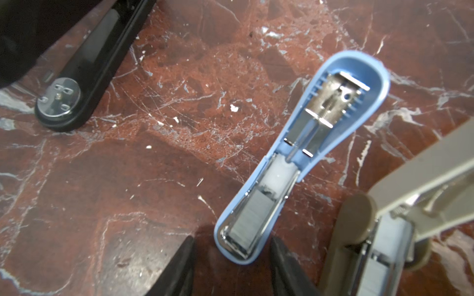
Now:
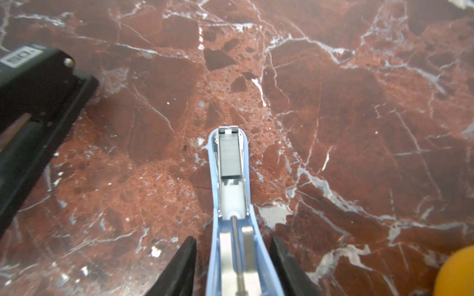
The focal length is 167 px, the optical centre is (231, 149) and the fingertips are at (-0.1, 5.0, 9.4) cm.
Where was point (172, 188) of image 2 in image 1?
[243, 64]
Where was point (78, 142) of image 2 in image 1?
[155, 29]
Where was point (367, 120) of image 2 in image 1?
[419, 15]
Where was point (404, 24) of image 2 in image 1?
out of view
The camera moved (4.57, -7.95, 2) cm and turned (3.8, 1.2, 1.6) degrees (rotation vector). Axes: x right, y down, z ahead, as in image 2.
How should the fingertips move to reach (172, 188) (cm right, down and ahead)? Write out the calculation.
Match in image 1: (243, 64)
Lens distortion: small
Corrected for the turn = (243, 64) rotated by (-3.8, -1.2, -1.6) degrees = (237, 77)
Parallax in y = 77 − 188 = -111 px
Pixels from centre = 77 − 149 = -72 px
Depth = (focal length × move down − pixels from centre × move ahead) / parallax = (167 × (-7.95) − (-72) × 2) / (-111) = (-1327.65 − (-144)) / (-111) = -1183.65 / (-111) = 10.7 cm
Right of the camera = (x − centre x) × depth / focal length = (172 − 231) × 10.7 / 167 = -3.8 cm
Down from the camera = (y − centre y) × depth / focal length = (188 − 149) × 10.7 / 167 = 2.5 cm
From the fingertips = (right, down, depth) − fingertips = (-3.8, 2.5, 10.7) − (-0.1, 5.0, 9.4) = (-3.7, -2.5, 1.3) cm
If I closed now, would that point be between the fingertips? no
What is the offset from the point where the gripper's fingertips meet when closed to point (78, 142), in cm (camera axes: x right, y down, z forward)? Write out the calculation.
Match in image 1: (155, 29)
Lens distortion: small
Corrected for the turn = (155, 29) rotated by (-3.8, -1.2, -1.6) degrees = (151, 46)
Parallax in y = 46 − 142 = -96 px
Pixels from centre = 46 − 149 = -103 px
Depth = (focal length × move down − pixels from centre × move ahead) / parallax = (167 × (-7.95) − (-103) × 2) / (-96) = (-1327.65 − (-206)) / (-96) = -1121.65 / (-96) = 11.7 cm
Right of the camera = (x − centre x) × depth / focal length = (78 − 231) × 11.7 / 167 = -10.7 cm
Down from the camera = (y − centre y) × depth / focal length = (142 − 149) × 11.7 / 167 = -0.5 cm
From the fingertips = (right, down, depth) − fingertips = (-10.7, -0.5, 11.7) − (-0.1, 5.0, 9.4) = (-10.6, -5.5, 2.3) cm
If I closed now, would that point be between the fingertips? no
